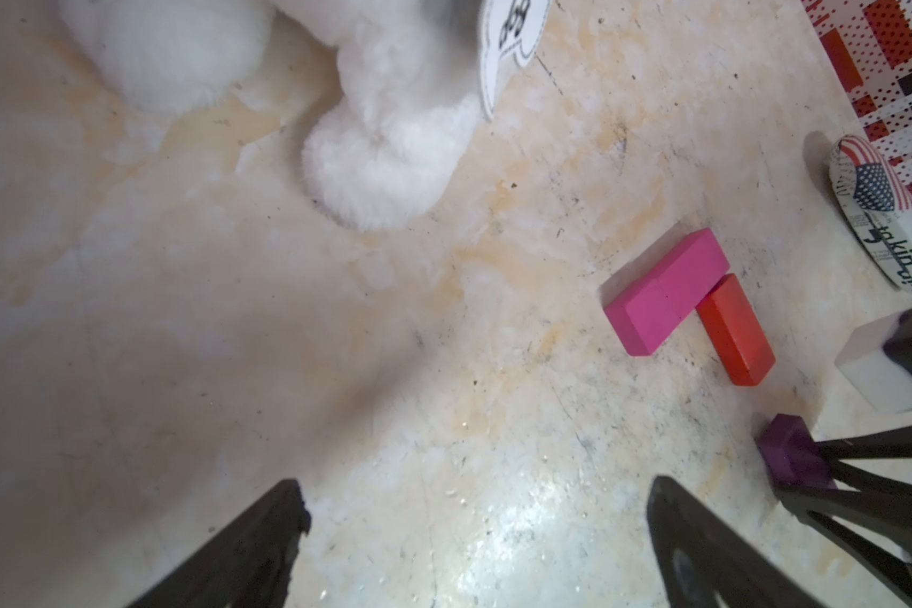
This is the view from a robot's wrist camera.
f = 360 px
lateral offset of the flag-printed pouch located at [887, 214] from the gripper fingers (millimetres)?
right 332 millimetres
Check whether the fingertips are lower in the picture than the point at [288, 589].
no
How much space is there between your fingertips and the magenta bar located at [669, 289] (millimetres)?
about 159 millimetres
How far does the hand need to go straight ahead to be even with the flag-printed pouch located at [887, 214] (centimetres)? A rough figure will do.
about 22 centimetres
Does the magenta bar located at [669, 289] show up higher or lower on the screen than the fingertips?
higher
